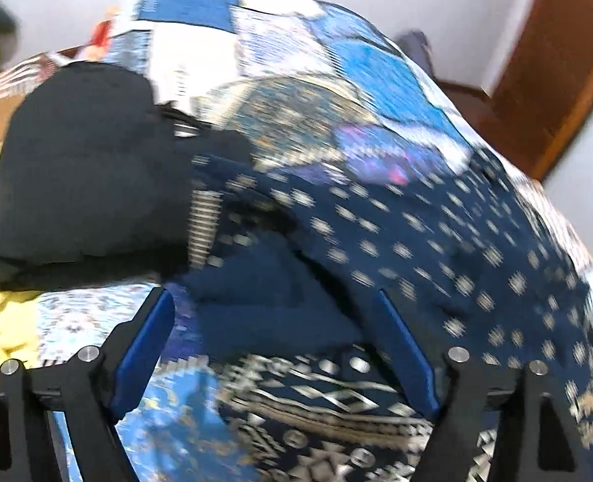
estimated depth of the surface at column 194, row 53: 43.7 centimetres
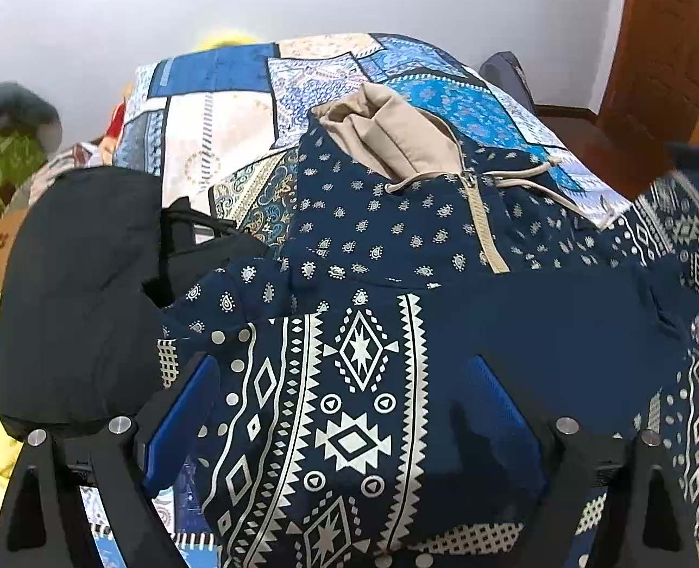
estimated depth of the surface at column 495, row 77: 116.5 centimetres
